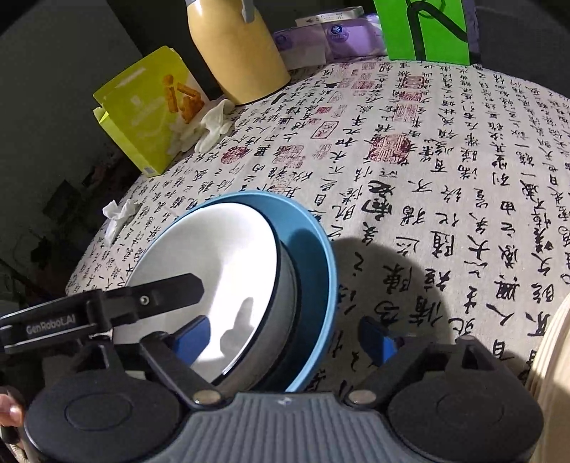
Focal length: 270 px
Do you think the white bowl at (213, 270) or point (385, 88) is closer to the camera?
a) the white bowl at (213, 270)
b) point (385, 88)
a)

Point (442, 286) — depth?
a) 8.7 cm
b) 4.7 cm
c) 16.2 cm
d) 30.0 cm
c)

Camera-to-point (357, 304) range?
a) 57.7 cm
b) 32.2 cm
c) 18.0 cm
c)

depth of point (409, 130)
a) 255.2 cm
b) 55.4 cm
c) 119.0 cm
d) 25.8 cm
d)

Find the distance between the white bowl at (213, 270) and point (442, 286).
a) 10.5 cm
b) 15.8 cm
c) 23.9 cm
d) 36.1 cm
b)

